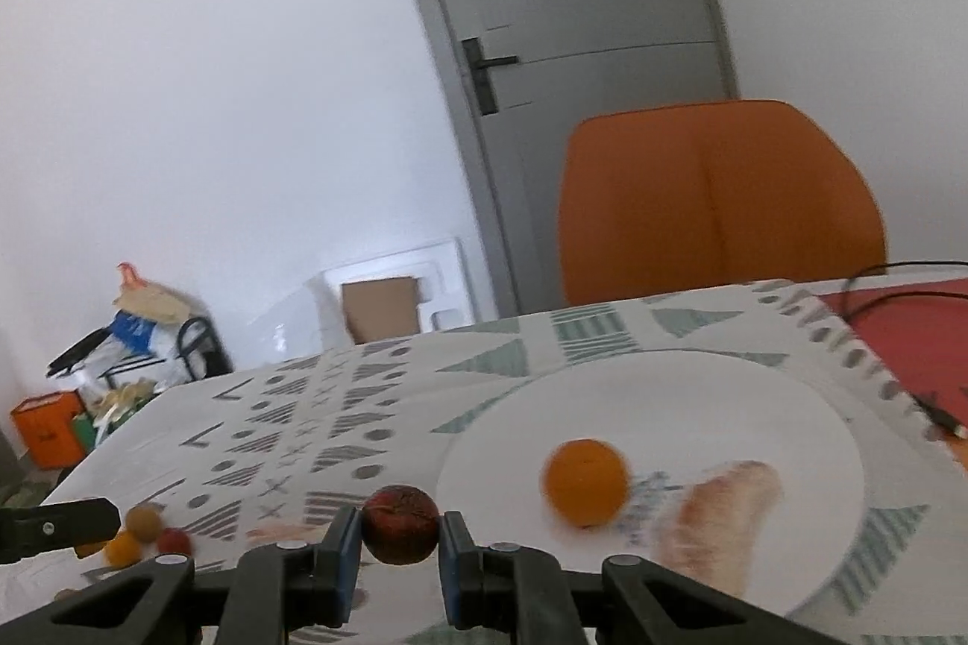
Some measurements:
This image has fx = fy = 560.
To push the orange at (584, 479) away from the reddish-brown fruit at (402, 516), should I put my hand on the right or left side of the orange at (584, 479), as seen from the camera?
left

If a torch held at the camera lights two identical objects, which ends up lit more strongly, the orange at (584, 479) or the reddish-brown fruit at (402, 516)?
the reddish-brown fruit

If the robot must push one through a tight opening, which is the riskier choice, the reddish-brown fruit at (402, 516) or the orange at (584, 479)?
the orange

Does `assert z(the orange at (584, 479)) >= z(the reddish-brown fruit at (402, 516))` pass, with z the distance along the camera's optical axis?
yes

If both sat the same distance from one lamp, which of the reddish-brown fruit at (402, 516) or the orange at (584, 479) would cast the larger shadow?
the orange

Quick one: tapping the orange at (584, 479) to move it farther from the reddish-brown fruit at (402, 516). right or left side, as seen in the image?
left

